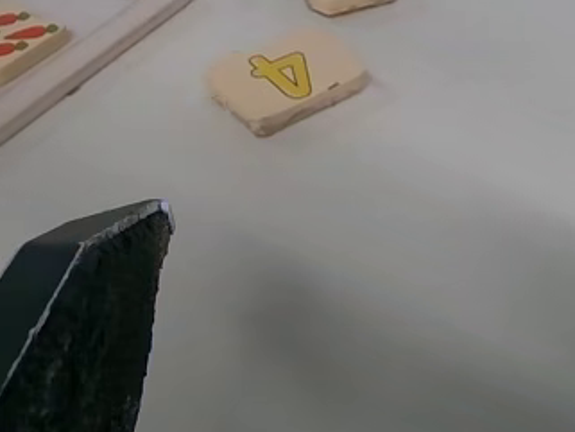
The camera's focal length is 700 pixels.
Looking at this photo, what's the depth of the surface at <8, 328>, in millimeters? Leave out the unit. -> 66
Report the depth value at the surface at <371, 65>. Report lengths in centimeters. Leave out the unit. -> 18.5
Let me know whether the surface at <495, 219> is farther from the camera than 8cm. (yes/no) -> Yes.
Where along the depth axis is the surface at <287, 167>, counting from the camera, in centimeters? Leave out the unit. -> 16.1
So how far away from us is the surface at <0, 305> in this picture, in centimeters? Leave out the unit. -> 6.9
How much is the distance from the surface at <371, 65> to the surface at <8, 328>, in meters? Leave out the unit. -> 0.138
